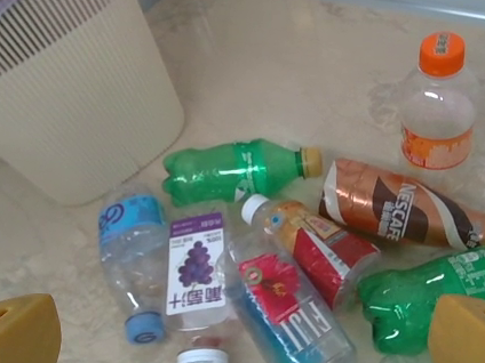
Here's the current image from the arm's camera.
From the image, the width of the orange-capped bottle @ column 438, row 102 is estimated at 58 millimeters.
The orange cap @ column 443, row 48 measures 28 millimeters across.
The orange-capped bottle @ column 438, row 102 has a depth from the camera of 339 millimeters.
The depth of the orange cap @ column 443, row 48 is 316 millimeters.
